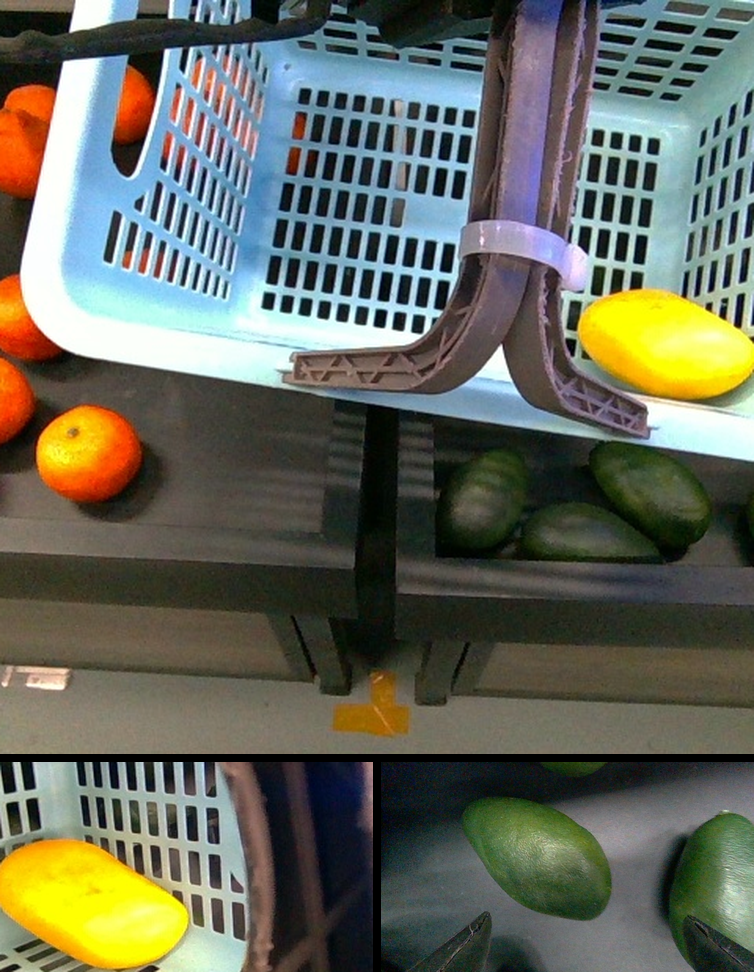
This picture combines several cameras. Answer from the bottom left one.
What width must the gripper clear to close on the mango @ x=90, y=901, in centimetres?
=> 6.2 cm.
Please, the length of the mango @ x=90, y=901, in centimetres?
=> 10.6 cm.
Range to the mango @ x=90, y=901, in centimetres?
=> 29.5 cm.
